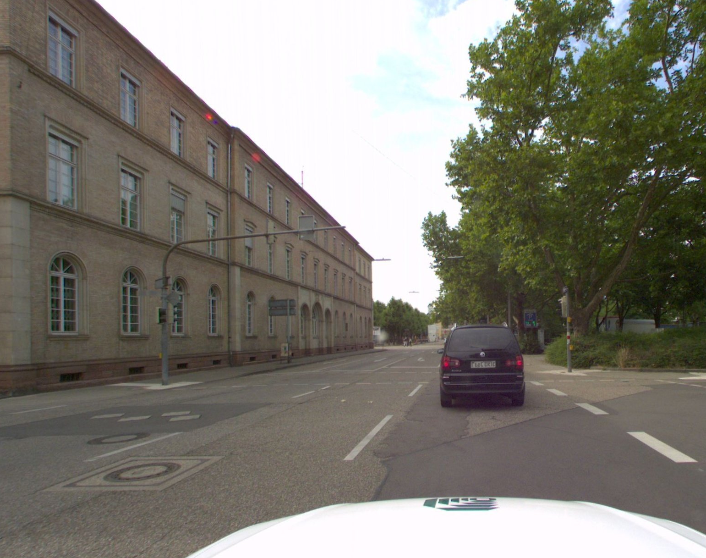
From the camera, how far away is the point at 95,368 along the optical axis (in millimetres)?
18291

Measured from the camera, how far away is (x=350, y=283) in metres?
56.0

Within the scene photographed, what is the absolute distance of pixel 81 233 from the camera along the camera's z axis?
60.6 feet

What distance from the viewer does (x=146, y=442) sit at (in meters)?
7.16

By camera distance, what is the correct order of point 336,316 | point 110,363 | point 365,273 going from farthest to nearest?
point 365,273
point 336,316
point 110,363

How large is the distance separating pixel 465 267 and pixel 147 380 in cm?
2614

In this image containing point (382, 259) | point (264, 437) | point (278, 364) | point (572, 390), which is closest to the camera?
point (264, 437)

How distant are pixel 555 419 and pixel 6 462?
769cm

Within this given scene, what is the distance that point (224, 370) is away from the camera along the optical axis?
81.0ft

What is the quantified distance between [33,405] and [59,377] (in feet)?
10.3

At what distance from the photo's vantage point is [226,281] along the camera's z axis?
27.7m

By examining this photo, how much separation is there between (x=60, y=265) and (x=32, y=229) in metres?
1.55

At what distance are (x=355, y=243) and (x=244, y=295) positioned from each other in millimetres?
30224

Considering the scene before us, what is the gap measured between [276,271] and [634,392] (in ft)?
89.3

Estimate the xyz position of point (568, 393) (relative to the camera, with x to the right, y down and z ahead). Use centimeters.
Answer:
(540, 278, 1007)

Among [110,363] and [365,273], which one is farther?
[365,273]

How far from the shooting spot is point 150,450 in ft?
21.9

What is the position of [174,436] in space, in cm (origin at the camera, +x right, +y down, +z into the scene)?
(-266, 244, 749)

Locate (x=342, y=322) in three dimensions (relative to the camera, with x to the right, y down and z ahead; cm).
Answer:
(-75, 473, 5055)

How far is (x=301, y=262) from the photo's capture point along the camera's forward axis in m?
39.6

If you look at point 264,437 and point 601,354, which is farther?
point 601,354

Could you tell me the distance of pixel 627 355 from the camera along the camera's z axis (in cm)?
1559

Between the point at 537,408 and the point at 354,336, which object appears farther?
the point at 354,336
